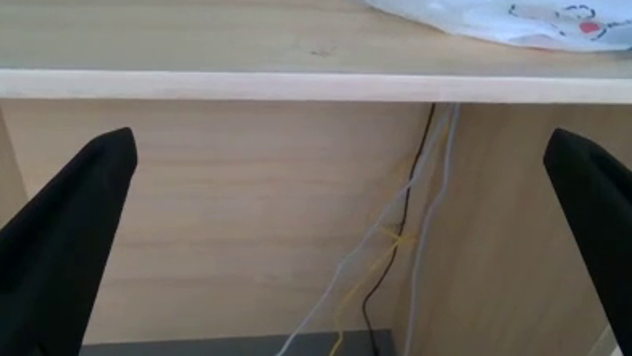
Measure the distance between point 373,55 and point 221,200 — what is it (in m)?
0.685

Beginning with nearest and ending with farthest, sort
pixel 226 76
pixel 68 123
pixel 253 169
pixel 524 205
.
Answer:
pixel 226 76 < pixel 524 205 < pixel 68 123 < pixel 253 169

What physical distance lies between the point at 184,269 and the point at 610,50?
2.979ft

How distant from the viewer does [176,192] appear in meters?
0.957

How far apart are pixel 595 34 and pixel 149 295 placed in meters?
1.015

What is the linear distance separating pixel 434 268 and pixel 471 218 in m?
0.184

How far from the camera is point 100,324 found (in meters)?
1.187

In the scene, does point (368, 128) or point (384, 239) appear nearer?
point (368, 128)

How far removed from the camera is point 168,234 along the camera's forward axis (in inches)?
40.39

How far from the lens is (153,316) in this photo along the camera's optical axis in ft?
3.883

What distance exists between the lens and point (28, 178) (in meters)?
0.895

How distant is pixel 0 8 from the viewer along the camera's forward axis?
363mm

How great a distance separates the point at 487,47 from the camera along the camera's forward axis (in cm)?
36.9

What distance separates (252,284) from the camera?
1144 mm

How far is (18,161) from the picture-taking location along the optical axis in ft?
2.850

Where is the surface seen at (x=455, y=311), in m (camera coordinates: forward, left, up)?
(0.927, -0.239, -0.234)

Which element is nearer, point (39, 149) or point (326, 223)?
point (39, 149)

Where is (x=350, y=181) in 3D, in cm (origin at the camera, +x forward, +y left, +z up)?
(98.2, -6.1, -0.9)

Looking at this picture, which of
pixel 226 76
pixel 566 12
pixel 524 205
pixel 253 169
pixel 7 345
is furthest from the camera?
pixel 253 169

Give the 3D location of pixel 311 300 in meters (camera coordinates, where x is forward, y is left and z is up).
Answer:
(1.202, 0.013, -0.280)

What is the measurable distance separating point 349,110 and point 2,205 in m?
0.575

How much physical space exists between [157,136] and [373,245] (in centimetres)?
48.7
